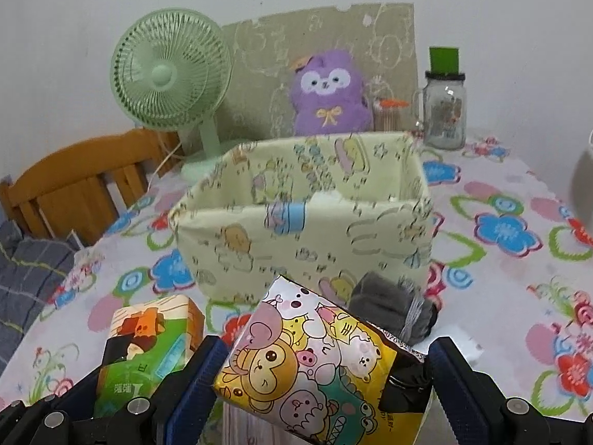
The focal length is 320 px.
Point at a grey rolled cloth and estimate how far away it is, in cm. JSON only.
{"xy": [396, 304], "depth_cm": 20.3}
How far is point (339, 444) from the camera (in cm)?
8.9
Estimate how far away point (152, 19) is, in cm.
33.0
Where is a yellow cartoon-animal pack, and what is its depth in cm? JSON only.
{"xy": [326, 374], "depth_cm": 10.0}
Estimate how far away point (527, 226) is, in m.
0.32
